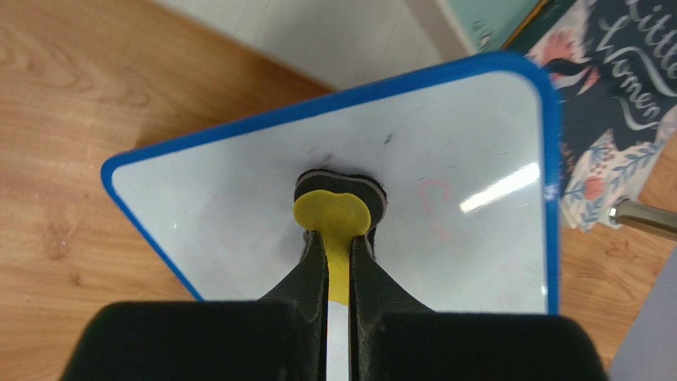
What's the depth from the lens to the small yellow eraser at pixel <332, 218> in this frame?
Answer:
It's roughly 0.131 metres from the lens.
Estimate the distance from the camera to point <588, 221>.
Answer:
About 0.226 metres from the camera.
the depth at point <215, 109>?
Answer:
0.227 metres or so.
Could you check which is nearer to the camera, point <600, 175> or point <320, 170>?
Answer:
Point <320, 170> is closer.
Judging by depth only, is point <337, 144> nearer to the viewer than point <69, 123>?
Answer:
Yes.
